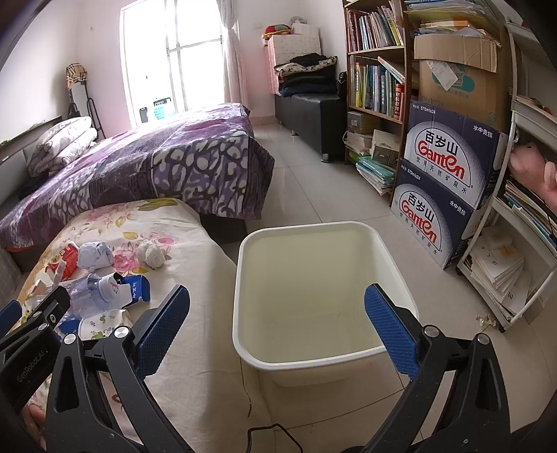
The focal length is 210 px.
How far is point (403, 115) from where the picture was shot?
609 mm

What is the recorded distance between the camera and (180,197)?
0.549m

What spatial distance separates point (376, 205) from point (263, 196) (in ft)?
1.735

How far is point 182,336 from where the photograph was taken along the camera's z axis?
8.47 inches

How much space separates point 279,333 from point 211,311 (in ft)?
0.755

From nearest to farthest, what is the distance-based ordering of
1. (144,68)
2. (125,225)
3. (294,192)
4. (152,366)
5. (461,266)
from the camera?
(152,366)
(125,225)
(461,266)
(294,192)
(144,68)

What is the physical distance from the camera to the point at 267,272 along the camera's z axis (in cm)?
38.4

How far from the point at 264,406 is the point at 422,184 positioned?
773 millimetres

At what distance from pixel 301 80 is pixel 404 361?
1884 millimetres

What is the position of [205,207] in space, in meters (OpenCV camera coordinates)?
(-0.200, -0.056, 0.567)

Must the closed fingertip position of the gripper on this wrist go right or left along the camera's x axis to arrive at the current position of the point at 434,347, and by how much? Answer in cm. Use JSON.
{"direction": "right", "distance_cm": 5.4}

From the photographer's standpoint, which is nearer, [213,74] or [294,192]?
[294,192]

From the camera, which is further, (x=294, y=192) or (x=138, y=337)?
(x=294, y=192)

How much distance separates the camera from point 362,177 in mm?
1073

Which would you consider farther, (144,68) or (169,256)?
(144,68)

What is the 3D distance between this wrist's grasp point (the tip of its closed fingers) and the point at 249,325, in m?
0.171

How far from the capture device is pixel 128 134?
1.185 m

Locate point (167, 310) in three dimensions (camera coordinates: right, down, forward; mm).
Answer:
(-50, 37, 83)

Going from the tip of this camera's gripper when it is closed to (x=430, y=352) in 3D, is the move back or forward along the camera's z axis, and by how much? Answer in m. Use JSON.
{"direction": "back", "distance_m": 0.079}

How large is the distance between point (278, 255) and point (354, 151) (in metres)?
0.905

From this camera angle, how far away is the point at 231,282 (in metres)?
0.320

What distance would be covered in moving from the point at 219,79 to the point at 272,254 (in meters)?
2.482

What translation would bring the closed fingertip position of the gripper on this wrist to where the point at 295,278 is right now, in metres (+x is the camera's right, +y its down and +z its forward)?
(0.032, 0.061, 0.280)

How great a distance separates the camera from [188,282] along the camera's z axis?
281 mm

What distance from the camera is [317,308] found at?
45.8 centimetres

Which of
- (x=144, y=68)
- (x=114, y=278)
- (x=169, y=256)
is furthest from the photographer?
(x=144, y=68)

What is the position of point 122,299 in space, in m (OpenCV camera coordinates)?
(-0.216, 0.098, 0.227)
